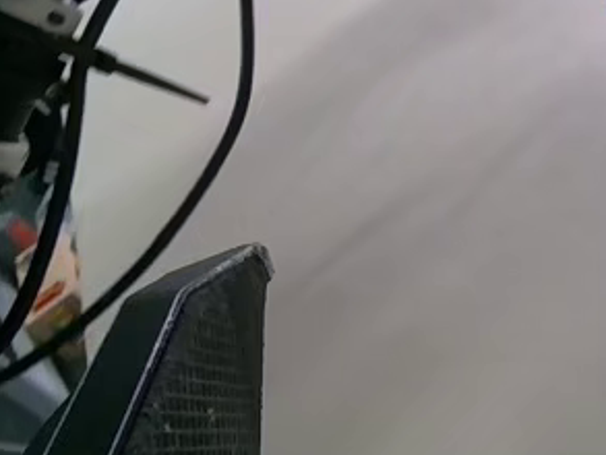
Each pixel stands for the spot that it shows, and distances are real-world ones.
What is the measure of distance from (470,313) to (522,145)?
0.08 metres

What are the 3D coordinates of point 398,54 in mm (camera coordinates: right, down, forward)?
(43, -77, 362)

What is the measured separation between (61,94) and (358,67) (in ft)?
0.45

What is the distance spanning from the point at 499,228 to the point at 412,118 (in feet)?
0.27

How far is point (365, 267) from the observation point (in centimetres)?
26.7

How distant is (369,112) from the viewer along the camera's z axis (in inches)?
13.23

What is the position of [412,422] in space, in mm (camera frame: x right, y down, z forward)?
(29, 51, 213)

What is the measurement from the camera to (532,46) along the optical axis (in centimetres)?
32.1

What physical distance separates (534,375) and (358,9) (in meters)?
0.26

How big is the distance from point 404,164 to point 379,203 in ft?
0.07

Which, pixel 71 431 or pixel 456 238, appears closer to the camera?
pixel 71 431

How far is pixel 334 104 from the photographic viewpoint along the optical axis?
1.152 ft

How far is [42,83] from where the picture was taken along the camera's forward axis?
0.27 meters

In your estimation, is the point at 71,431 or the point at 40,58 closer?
the point at 71,431

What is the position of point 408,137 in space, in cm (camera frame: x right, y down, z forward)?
(4.1, -3.5, 31.1)

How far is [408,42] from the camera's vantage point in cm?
36.7

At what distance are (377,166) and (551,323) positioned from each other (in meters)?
0.11

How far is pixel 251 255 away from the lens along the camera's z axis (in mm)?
98

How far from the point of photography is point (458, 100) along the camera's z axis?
31.5 cm

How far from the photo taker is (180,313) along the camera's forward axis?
8.0 centimetres
